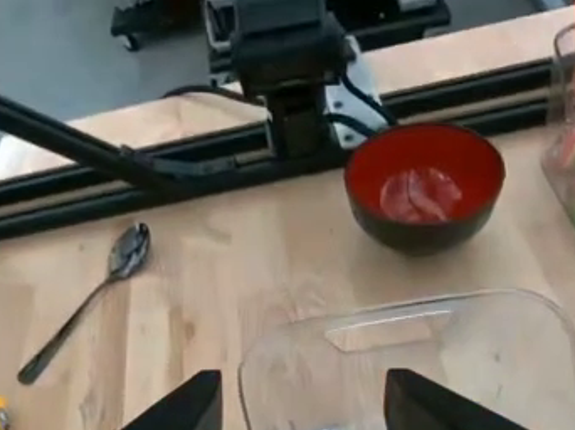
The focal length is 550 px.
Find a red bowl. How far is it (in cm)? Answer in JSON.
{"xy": [424, 170], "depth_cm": 43.4}
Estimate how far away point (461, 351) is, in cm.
38.1
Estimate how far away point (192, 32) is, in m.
2.337
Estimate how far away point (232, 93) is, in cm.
60.8
